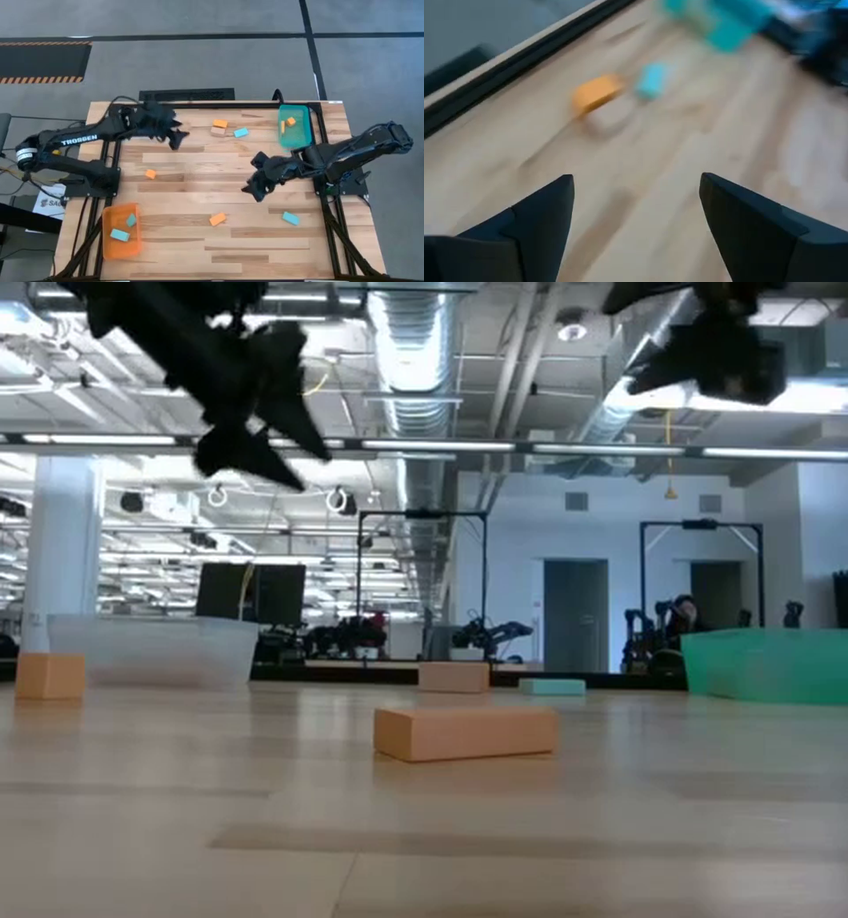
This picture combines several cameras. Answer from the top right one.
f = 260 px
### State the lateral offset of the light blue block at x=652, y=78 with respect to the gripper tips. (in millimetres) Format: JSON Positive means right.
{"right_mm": 48}

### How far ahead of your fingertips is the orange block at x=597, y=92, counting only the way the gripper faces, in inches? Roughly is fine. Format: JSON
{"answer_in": 9}

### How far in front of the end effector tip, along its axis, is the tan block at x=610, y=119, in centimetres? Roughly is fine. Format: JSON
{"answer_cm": 22}

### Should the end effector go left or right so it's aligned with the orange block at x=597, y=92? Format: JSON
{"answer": "left"}

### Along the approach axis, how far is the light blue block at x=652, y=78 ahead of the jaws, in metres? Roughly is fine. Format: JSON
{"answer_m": 0.30}

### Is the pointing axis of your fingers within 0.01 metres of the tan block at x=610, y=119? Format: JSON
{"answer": false}

